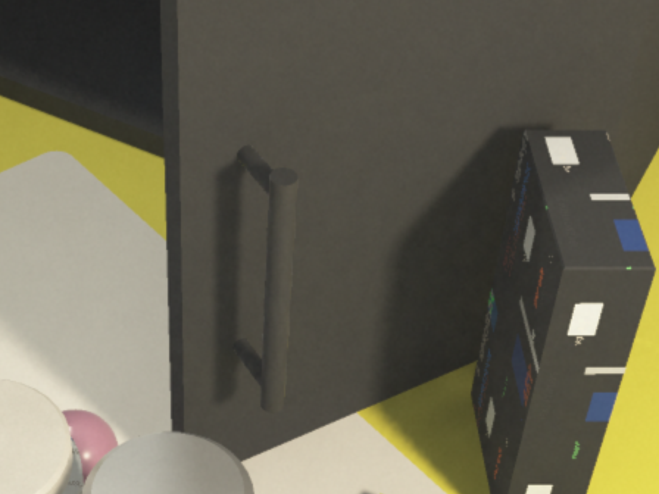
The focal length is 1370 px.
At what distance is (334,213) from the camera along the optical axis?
1.961 ft

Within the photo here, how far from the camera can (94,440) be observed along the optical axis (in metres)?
0.637

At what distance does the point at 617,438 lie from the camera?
27.94 inches

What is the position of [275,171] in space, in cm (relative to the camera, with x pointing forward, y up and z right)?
(52.1, 2.9, -2.1)

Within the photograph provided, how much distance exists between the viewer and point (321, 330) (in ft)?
2.118

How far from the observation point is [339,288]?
633 mm

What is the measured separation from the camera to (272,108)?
53.7cm

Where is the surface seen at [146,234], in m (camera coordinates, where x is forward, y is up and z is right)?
(0.802, 0.007, -0.108)

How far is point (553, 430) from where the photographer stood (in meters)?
0.609

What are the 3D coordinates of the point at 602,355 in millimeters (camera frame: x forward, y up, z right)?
(577, -46, 115)

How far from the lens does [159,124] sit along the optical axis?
853 mm

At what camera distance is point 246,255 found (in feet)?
1.913
